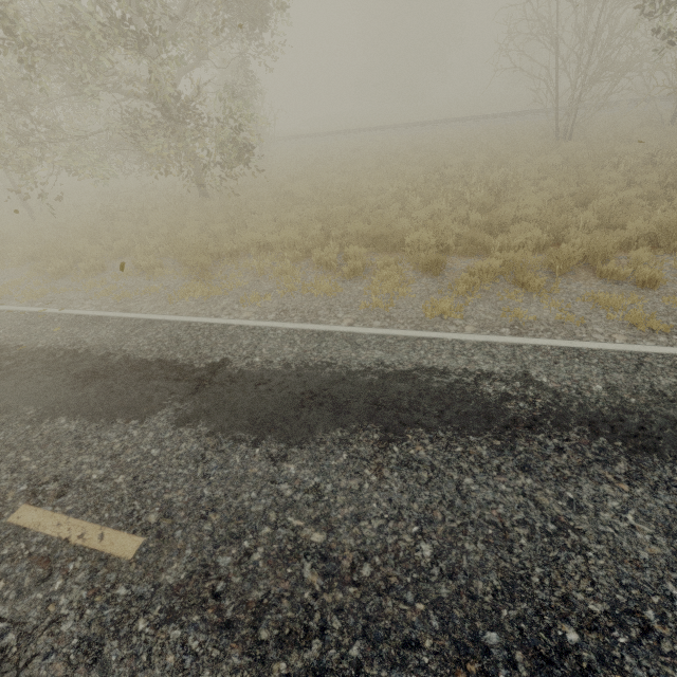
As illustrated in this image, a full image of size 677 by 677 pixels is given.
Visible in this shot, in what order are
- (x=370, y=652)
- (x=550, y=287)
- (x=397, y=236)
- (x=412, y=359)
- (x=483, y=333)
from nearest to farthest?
(x=370, y=652) → (x=412, y=359) → (x=483, y=333) → (x=550, y=287) → (x=397, y=236)

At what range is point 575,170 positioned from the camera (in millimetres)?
11227

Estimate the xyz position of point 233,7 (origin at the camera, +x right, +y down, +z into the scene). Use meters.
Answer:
(-3.51, -11.03, 11.30)

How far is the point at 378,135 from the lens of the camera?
81.0 ft

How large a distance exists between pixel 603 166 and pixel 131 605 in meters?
16.7

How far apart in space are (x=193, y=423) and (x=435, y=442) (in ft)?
9.12

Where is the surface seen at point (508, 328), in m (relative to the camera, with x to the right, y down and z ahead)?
(2.64, -0.16, 5.26)

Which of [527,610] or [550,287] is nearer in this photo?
[527,610]

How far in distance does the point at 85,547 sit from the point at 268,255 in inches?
291

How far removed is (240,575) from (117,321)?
5.66 m

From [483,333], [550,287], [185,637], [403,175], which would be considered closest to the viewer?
[185,637]

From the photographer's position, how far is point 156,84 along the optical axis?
26.3ft

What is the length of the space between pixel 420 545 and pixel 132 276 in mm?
9147

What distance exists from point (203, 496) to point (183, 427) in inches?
40.5

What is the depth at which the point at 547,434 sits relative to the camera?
11.2 feet

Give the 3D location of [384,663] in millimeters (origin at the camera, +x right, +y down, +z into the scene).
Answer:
(293, 2074, 2158)

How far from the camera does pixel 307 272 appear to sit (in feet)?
25.7

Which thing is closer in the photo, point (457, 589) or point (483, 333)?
point (457, 589)

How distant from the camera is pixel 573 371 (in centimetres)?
414

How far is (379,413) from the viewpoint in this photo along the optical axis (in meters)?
3.88

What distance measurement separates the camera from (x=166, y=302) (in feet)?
24.2

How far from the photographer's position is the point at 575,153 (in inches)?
524

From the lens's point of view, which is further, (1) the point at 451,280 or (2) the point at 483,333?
(1) the point at 451,280
